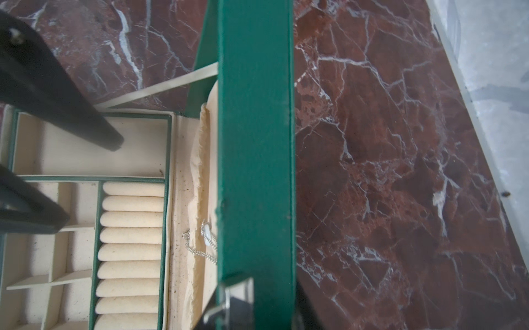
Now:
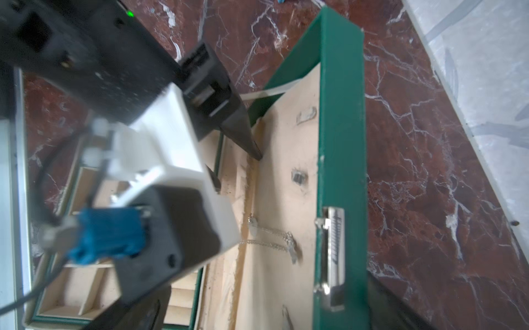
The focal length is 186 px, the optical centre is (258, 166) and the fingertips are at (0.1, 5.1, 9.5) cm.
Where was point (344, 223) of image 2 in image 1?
[253, 291]
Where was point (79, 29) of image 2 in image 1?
out of view
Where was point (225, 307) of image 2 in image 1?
[188, 314]
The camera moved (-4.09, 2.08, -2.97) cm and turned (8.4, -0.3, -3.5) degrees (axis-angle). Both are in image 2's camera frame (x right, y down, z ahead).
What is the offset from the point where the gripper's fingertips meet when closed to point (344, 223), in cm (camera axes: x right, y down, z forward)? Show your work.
Match in image 1: (253, 291)
Lens distortion: small
Corrected for the turn = (253, 291) rotated by (-8.4, 0.3, 3.5) degrees = (244, 335)
Parallax in y = 335 − 223 = 112 px
Pixels from centre = 335 − 166 = 169 px
Depth = (focal length × move down − pixels from centre × move ahead) / parallax = (186 × 2.08 − 169 × (-2.97)) / 112 = (386.88 − (-501.93)) / 112 = 888.81 / 112 = 7.9 cm
Right of the camera = (x − centre x) × depth / focal length = (344 − 258) × 7.9 / 186 = 3.7 cm
Down from the camera = (y − centre y) × depth / focal length = (223 − 166) × 7.9 / 186 = 2.4 cm
Offset = (right, down, depth) − fingertips = (3.7, 2.4, 7.9) − (0.1, 5.1, 9.5) = (3.6, -2.7, -1.6) cm
Between the fingers? no
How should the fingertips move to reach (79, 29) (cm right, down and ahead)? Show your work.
Match in image 1: out of view, so can't triangulate
Estimated depth ≈ 8.3 cm
Right of the camera ≈ -8.1 cm
Down from the camera ≈ -5.8 cm
Offset = (right, down, depth) − fingertips = (-8.1, -5.8, 8.3) − (0.1, 5.1, 9.5) = (-8.2, -10.9, -1.2) cm
Between the fingers? no
